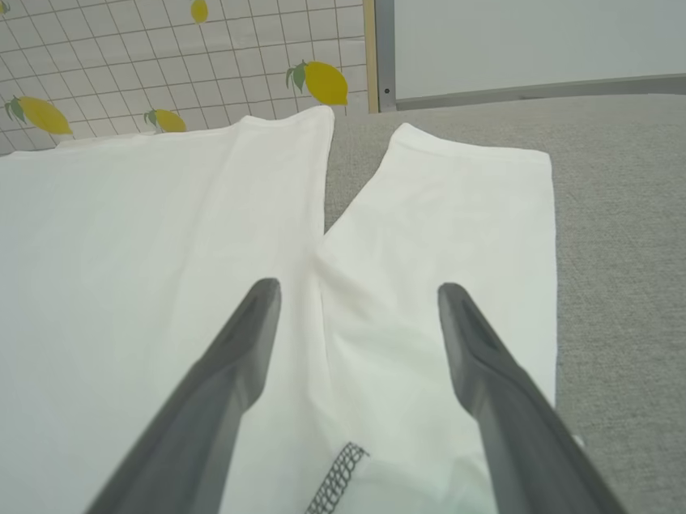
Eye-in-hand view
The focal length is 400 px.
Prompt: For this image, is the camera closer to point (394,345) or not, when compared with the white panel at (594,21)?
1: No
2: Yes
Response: 2

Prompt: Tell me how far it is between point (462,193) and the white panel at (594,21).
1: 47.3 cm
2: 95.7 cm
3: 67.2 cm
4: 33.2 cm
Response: 2

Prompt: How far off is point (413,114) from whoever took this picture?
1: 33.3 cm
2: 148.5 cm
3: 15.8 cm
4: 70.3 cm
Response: 1

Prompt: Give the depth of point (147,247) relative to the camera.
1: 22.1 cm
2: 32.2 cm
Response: 1

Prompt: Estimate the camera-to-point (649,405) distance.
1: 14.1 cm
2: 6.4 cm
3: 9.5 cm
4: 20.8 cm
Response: 1

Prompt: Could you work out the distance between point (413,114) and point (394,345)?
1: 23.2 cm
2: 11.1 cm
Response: 1

